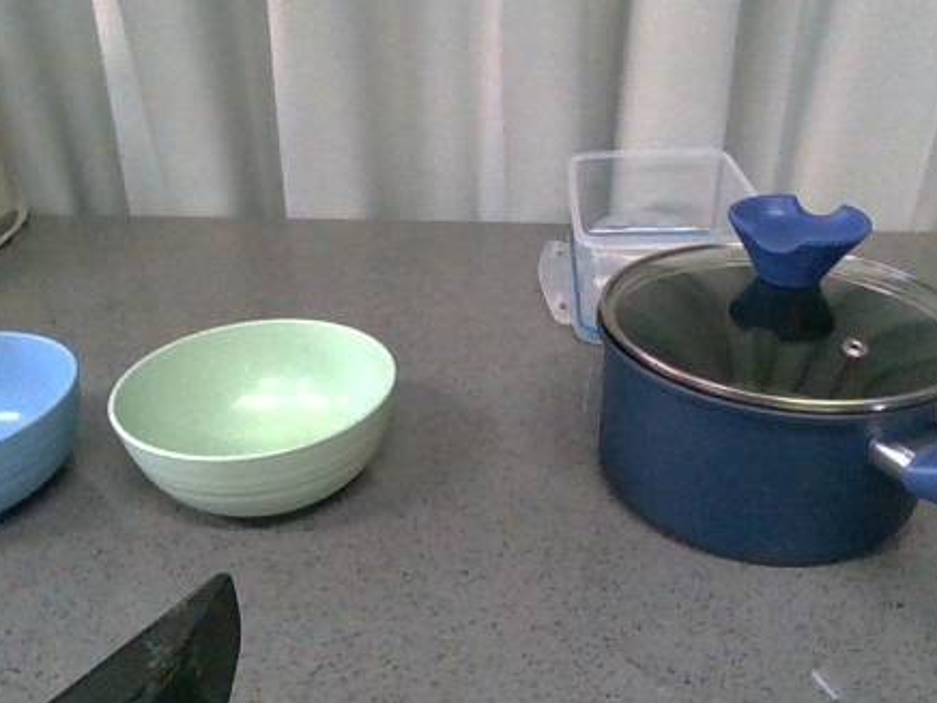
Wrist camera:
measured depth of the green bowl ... 467 mm
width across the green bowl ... 125 mm
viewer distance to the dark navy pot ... 327 mm
